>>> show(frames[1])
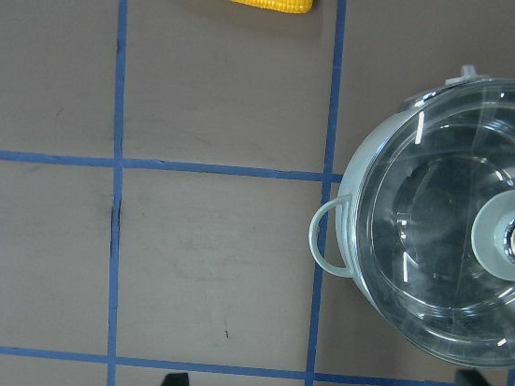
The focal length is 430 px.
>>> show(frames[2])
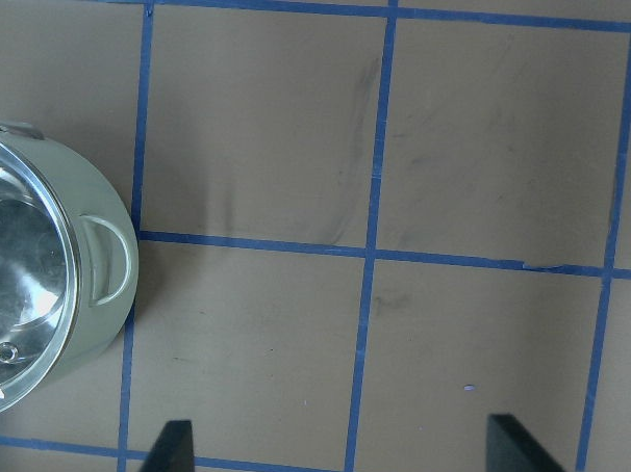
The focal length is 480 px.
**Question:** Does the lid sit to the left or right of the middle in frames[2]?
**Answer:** left

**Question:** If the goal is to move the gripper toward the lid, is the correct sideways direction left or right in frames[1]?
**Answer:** right

